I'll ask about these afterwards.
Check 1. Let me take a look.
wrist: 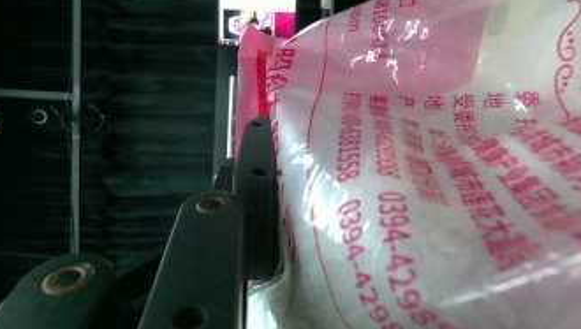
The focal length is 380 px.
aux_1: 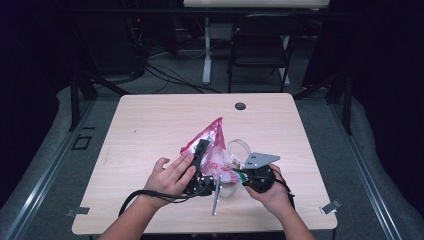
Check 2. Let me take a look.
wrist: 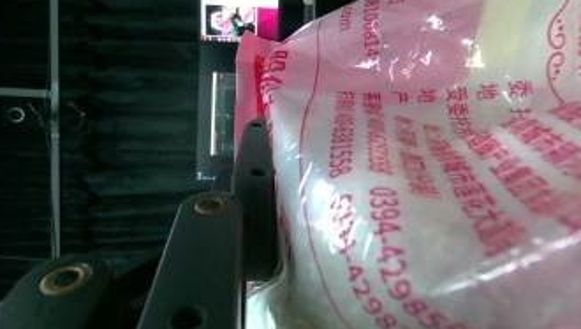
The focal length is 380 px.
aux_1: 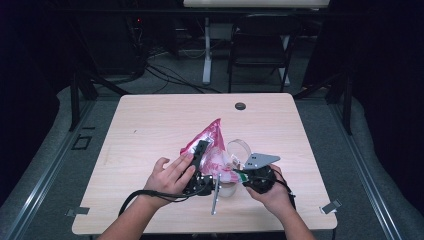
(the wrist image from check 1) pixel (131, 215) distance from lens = 2.4 metres
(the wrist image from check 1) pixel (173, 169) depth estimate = 2.4 metres
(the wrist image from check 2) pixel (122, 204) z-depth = 2.4 metres
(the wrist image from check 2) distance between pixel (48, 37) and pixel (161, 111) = 0.8 metres
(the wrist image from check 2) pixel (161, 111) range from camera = 2.3 metres
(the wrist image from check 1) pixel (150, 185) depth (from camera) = 2.4 metres
